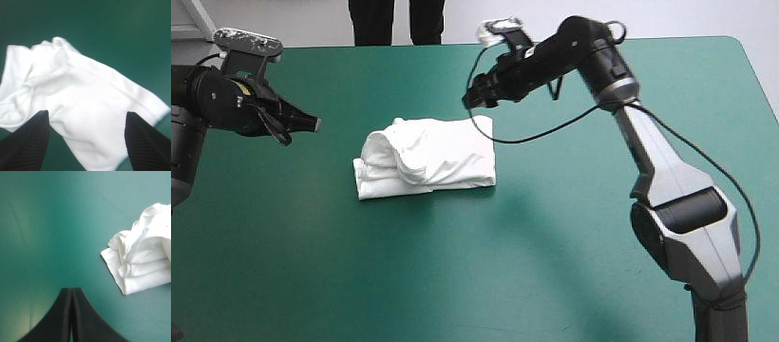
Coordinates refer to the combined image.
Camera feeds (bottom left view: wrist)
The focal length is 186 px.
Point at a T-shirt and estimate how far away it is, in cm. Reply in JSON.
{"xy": [151, 257], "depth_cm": 31.1}
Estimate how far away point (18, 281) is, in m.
0.39
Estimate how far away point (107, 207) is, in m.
0.39
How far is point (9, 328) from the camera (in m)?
0.37
